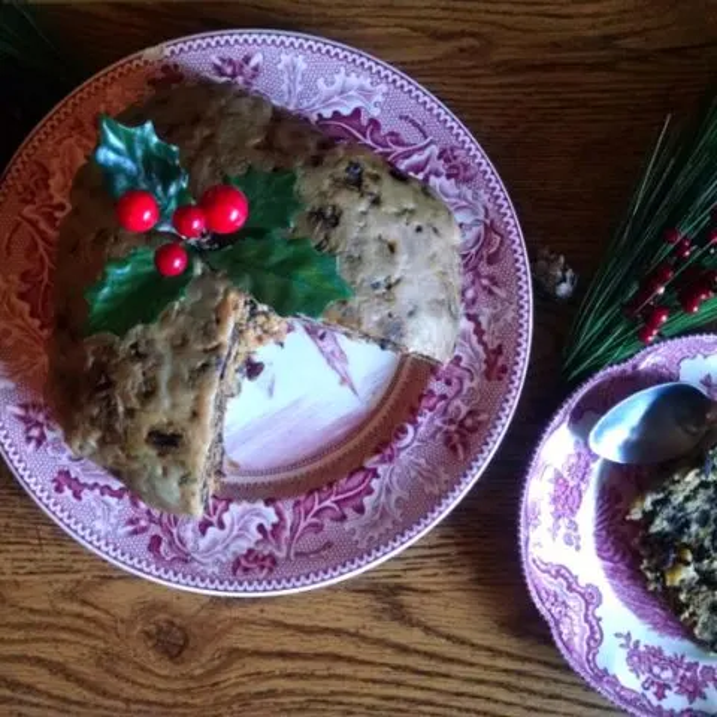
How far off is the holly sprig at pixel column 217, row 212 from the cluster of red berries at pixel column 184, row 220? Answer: Around 1.5 centimeters.
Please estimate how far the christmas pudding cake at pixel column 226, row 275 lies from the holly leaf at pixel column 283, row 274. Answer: Around 3.0 centimeters.
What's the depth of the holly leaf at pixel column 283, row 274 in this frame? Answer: Around 80.5 centimeters.
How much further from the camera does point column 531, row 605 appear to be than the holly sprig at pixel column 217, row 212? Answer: Around 15.0 centimeters.
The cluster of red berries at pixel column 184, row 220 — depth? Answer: Around 79.1 centimeters.
